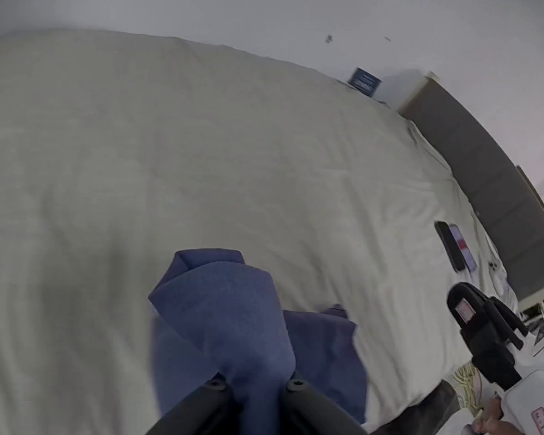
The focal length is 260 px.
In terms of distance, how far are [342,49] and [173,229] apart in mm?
1188

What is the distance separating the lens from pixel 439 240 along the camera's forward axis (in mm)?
635

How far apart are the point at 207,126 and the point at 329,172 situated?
262mm

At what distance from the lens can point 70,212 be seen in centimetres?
25.4

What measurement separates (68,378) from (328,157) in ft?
1.974

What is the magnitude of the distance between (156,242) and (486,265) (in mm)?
1008

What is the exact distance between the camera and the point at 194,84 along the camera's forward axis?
1.791ft

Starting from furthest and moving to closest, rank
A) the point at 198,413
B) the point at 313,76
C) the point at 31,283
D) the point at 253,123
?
the point at 313,76 > the point at 253,123 > the point at 31,283 > the point at 198,413

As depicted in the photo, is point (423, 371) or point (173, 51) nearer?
point (423, 371)

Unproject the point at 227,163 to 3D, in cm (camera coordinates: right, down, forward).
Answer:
(-7.2, -8.9, 41.8)

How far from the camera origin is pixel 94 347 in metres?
0.189

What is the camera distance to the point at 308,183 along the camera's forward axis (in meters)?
0.480

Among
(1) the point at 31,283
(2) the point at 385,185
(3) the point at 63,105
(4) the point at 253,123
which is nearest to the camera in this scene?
(1) the point at 31,283

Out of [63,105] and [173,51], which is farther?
[173,51]

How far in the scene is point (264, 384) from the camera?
0.083 m

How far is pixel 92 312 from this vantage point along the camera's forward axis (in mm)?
207

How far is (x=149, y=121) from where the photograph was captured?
402mm

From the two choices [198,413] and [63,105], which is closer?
[198,413]

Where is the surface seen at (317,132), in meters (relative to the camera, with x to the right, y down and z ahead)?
(0.114, -0.215, 0.632)

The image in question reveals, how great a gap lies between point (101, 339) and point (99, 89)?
0.471 metres

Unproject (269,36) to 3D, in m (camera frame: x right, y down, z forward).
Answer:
(0.000, -0.769, 0.933)

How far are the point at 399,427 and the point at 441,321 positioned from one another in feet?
0.793

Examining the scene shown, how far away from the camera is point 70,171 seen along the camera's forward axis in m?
0.283
